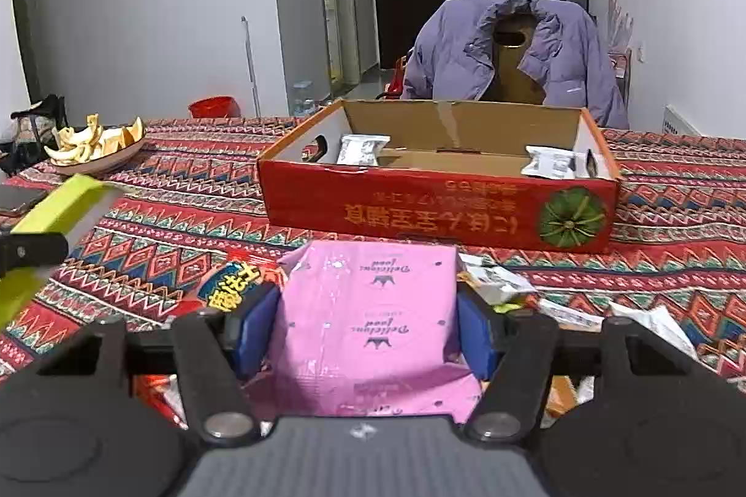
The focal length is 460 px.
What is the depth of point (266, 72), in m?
2.933
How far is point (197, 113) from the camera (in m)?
2.940
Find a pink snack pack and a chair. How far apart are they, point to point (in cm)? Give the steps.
Pink snack pack: at (370, 318), depth ≈ 11.8 cm
Chair: at (511, 54), depth ≈ 121.9 cm
Offset across the image ≈ 57.6 cm
Depth offset = 121.9 - 11.8 = 110.1 cm
Total distance = √(offset across the image² + depth offset²) = √(57.6² + 110.1²) = 124.3 cm
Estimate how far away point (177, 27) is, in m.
2.938
